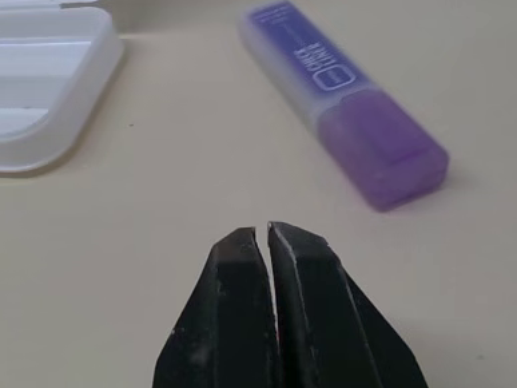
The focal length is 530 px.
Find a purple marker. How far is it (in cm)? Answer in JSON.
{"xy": [342, 99], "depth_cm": 17.3}
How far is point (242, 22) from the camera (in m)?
0.222
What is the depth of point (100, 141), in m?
0.203
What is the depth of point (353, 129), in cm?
16.4
